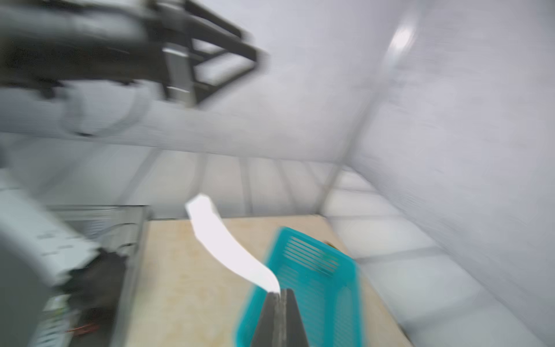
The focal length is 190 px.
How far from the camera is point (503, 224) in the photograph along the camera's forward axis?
0.430 m

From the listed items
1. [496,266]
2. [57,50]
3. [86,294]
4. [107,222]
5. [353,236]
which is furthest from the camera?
[353,236]

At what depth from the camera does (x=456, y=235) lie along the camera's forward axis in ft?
1.663

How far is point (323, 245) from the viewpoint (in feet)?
1.960

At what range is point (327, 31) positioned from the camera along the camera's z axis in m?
0.548

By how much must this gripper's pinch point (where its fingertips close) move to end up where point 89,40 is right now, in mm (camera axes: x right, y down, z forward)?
(-158, -165, 69)

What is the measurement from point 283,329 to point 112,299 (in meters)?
0.502

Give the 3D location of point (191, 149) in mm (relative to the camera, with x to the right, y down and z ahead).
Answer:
(-273, -109, 638)

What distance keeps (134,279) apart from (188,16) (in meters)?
0.526

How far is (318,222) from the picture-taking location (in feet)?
2.821

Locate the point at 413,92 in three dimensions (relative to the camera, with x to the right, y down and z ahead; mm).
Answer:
(441, -276, 617)

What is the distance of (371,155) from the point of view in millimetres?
742

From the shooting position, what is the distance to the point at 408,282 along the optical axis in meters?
0.577

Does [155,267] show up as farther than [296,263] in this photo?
No

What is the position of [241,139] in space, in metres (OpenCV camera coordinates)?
(-0.115, -0.147, 0.670)

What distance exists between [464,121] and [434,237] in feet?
0.983

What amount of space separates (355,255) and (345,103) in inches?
20.72

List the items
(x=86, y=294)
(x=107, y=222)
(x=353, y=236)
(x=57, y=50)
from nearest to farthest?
1. (x=57, y=50)
2. (x=86, y=294)
3. (x=107, y=222)
4. (x=353, y=236)

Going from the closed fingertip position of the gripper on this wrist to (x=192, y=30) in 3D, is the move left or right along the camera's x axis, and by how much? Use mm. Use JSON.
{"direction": "left", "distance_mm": 71}

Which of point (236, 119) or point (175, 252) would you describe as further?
point (236, 119)

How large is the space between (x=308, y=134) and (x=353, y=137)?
0.574 ft

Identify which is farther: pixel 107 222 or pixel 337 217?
pixel 337 217

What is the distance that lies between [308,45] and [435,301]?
74.0cm

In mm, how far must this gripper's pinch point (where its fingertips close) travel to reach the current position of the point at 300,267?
581

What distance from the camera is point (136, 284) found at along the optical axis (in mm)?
463

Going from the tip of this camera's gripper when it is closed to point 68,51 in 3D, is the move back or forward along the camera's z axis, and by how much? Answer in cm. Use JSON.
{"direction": "forward", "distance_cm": 6.9}

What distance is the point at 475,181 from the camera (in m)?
0.477
